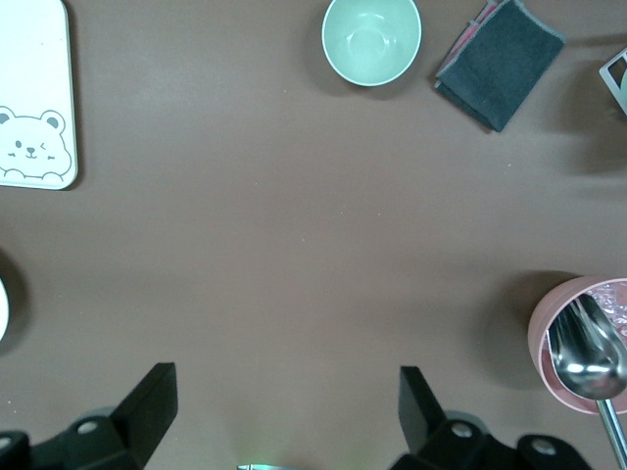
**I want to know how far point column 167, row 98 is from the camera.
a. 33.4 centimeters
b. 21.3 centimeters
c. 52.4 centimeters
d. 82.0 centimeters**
c

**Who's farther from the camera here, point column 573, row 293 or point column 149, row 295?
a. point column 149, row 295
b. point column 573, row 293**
a

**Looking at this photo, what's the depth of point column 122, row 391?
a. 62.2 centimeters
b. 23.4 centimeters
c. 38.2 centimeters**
a

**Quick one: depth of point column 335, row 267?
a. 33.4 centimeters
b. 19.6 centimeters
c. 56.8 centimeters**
c

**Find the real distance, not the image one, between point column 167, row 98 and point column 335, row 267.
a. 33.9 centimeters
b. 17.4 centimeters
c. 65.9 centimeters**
a

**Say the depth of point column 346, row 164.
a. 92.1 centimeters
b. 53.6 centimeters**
b

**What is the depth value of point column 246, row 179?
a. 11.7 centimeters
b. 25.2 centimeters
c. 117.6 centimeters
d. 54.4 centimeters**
d

